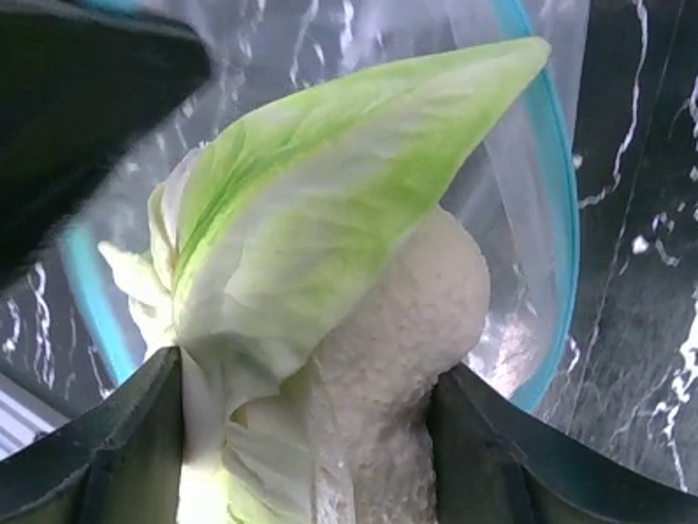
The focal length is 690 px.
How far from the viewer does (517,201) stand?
341 millimetres

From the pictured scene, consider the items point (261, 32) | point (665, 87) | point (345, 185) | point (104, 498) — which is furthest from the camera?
point (261, 32)

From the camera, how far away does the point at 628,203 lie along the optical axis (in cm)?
32.4

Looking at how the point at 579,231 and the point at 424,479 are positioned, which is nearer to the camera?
the point at 424,479

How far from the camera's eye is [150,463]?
0.350 ft

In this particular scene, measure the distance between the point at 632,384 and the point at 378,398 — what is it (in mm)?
246

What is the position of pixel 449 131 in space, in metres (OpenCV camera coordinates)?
(0.018, -0.023, 0.123)

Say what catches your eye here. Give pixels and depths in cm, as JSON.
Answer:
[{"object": "toy cauliflower", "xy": [336, 349], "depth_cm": 12.4}]

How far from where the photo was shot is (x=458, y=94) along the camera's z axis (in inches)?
4.90

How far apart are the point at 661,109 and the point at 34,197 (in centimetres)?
27.2

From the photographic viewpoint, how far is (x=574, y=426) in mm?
351

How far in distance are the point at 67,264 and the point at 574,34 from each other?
454 mm

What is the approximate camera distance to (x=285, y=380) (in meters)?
0.12

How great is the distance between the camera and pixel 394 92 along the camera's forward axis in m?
0.13

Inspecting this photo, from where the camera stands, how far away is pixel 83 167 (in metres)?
0.15

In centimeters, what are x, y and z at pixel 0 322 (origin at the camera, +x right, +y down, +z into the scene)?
(-35.2, 6.1, 67.5)

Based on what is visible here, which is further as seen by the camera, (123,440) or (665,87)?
(665,87)

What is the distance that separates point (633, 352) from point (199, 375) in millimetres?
261
